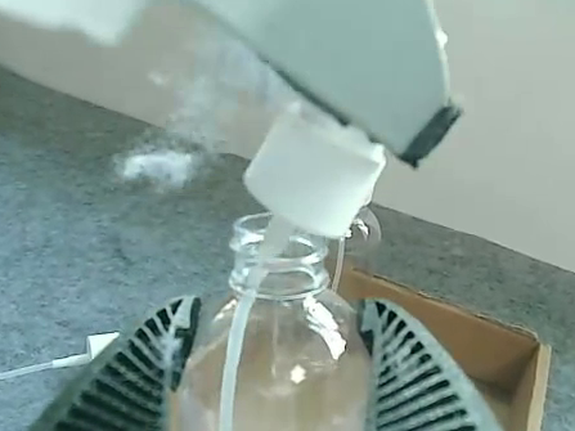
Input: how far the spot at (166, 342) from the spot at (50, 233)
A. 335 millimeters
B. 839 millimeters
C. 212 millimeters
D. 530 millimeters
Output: A
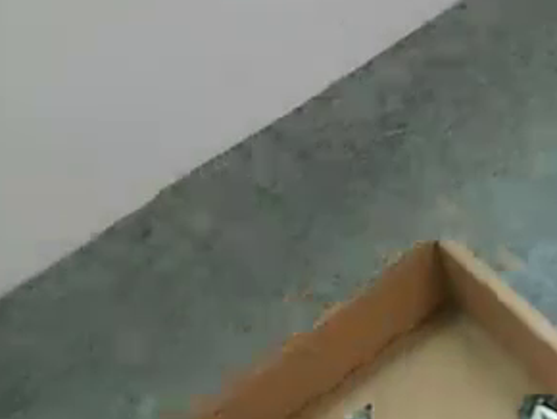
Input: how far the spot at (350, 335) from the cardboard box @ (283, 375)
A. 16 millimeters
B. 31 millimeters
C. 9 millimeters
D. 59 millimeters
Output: B
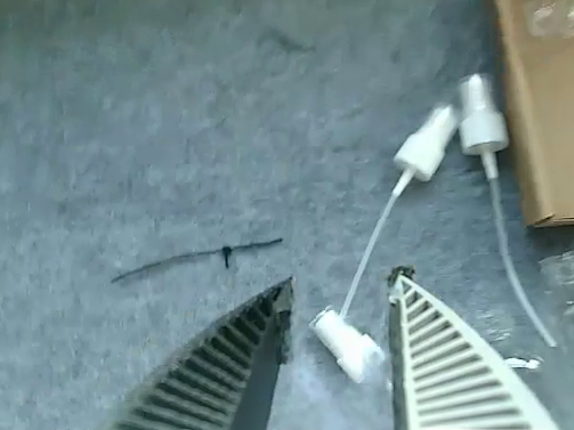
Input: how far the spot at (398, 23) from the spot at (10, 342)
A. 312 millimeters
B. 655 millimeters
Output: A
